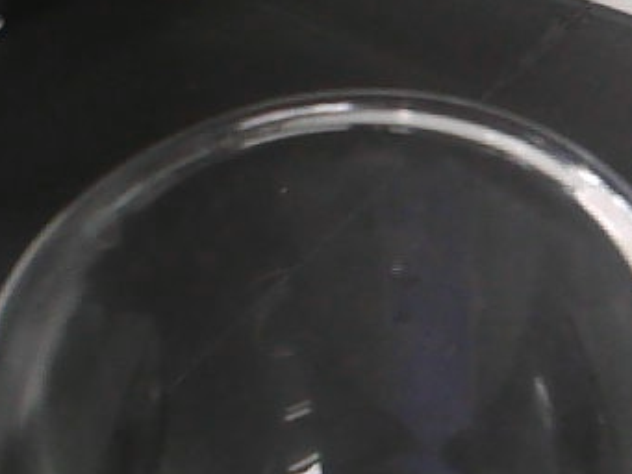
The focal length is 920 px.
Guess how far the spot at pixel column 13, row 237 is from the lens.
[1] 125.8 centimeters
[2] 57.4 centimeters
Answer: [2]
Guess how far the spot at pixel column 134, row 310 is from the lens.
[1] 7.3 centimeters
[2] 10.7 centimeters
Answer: [2]
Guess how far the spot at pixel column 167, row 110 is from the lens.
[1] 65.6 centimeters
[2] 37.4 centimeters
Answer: [1]
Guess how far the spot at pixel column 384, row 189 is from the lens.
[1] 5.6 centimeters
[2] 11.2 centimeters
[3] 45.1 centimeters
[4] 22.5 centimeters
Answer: [2]
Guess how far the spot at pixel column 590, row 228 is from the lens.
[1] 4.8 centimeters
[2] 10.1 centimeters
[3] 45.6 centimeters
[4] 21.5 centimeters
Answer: [2]
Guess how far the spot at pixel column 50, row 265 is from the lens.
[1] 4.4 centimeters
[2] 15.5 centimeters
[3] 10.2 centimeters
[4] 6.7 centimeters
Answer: [3]
